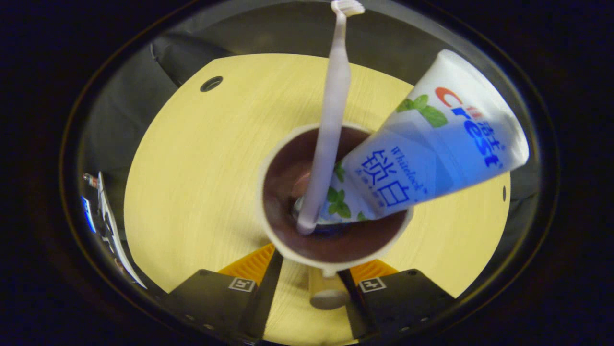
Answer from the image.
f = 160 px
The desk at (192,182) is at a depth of 17.7 cm.
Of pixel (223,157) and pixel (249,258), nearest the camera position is pixel (249,258).
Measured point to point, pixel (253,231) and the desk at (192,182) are 12.2 cm apart.
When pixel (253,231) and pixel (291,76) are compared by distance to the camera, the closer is pixel (253,231).
